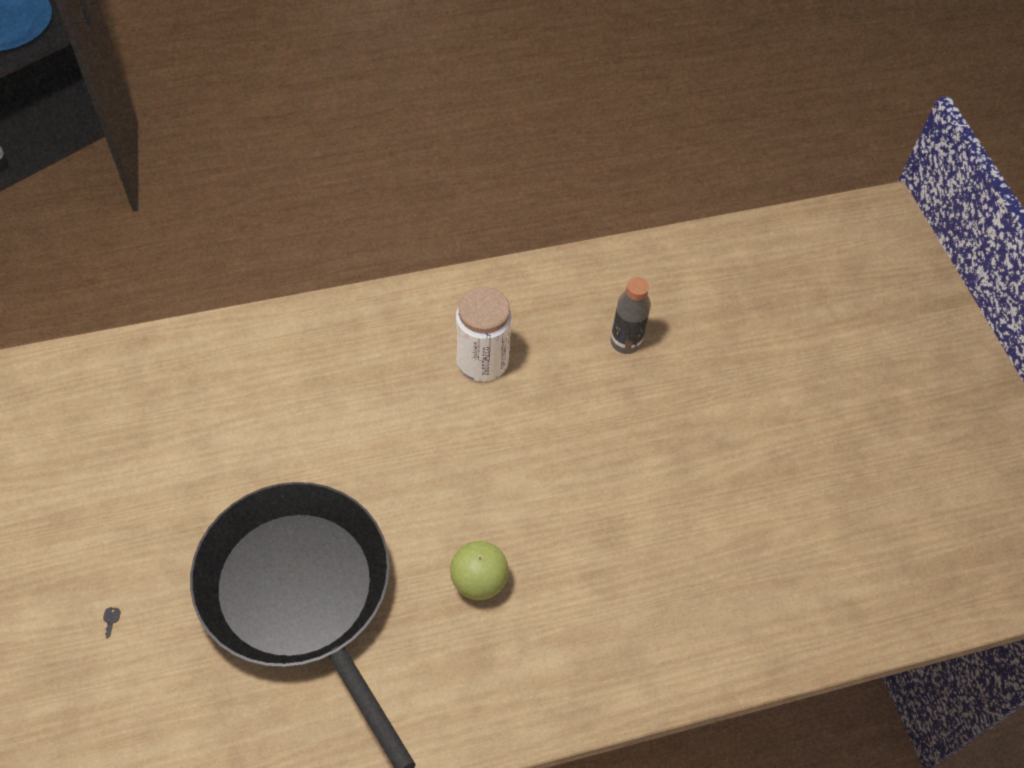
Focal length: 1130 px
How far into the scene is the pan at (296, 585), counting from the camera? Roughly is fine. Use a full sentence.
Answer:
The depth of the pan at (296, 585) is 141 cm.
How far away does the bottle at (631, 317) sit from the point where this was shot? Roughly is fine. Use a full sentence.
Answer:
Looking through the camera, the bottle at (631, 317) is about 155 cm away.
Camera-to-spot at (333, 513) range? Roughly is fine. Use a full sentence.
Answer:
Relative to the camera, the spot at (333, 513) sits at a depth of 145 cm.
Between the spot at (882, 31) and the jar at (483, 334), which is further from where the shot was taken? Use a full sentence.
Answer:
In this photo, of the jar at (483, 334) and the spot at (882, 31), the more distant one is the spot at (882, 31).
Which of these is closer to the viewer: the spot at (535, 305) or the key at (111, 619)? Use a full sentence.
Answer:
Looking at the spot at (535, 305) and the key at (111, 619), the camera sits closer to the key at (111, 619).
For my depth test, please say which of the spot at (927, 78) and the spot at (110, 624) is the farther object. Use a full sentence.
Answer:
Of the spot at (927, 78) and the spot at (110, 624), the one sitting further away is the spot at (927, 78).
